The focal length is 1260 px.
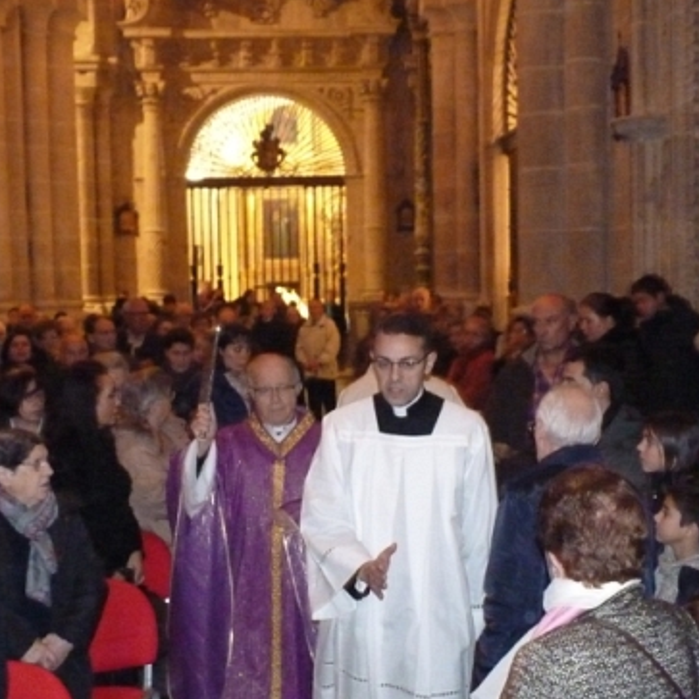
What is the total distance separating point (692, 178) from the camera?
7.95 meters

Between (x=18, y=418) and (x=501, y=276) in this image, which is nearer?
(x=18, y=418)

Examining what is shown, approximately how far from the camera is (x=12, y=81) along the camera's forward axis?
16.7 meters

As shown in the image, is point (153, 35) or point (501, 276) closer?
point (501, 276)

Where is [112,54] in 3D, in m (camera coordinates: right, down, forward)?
(-4.69, -5.83, 25.17)

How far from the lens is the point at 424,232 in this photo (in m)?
23.7

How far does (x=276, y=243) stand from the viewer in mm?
26862

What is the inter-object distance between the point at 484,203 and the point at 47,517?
41.8ft

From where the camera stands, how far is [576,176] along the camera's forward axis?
31.0ft

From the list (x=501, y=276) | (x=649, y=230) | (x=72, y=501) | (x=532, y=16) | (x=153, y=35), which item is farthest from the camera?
(x=153, y=35)

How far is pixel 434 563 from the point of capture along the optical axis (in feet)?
12.8

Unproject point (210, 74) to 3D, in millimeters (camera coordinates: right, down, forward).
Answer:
(-2840, -5643, 26031)

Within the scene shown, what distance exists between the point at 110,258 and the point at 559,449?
21981mm

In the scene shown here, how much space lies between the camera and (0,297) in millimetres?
16169

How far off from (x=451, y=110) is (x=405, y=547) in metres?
14.7

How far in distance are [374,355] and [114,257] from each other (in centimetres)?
2159

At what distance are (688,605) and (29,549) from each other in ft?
7.03

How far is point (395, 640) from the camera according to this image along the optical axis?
392 cm

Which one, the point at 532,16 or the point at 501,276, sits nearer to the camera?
the point at 532,16

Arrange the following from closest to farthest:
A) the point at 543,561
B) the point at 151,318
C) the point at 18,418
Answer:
1. the point at 543,561
2. the point at 18,418
3. the point at 151,318

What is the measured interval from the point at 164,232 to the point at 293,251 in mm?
2870

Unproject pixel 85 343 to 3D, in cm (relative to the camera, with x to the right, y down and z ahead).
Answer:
(-198, -4, 952)

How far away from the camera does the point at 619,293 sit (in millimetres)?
9105
